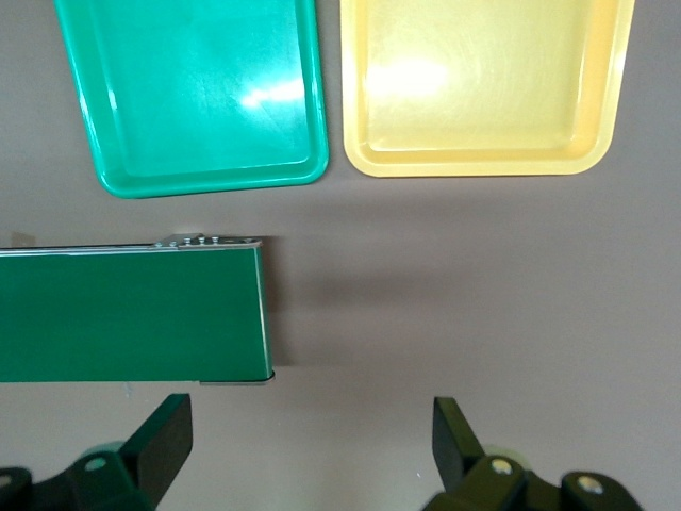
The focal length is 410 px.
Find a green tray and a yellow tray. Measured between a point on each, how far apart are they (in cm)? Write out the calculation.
Green tray: pixel (199, 91), depth ≈ 43.5 cm
Yellow tray: pixel (462, 87), depth ≈ 42.0 cm
Difference across the image ≈ 27.5 cm
Depth difference = 43.5 - 42.0 = 1.5 cm
Straight-line distance = sqrt(difference across the image^2 + depth difference^2) = sqrt(27.5^2 + 1.5^2) = 27.5 cm
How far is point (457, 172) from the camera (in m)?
0.426
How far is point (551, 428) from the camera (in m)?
0.530
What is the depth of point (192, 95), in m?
0.437
